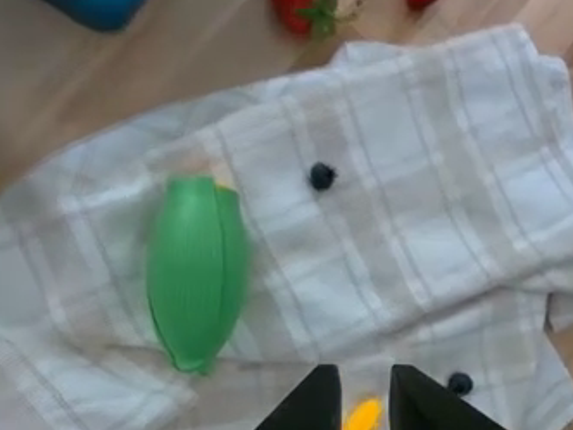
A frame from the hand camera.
In the image, going from the green pod to the red strawberry seen at (x=302, y=16), is the direction up or down? up
If someone slid the red strawberry seen at (x=302, y=16) over to the white checked towel seen at (x=420, y=265), would it travel up or down in the frame? down
Which side is the white checked towel seen at (x=420, y=265) on compared to the dark berry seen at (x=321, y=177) in the image, right or left? right
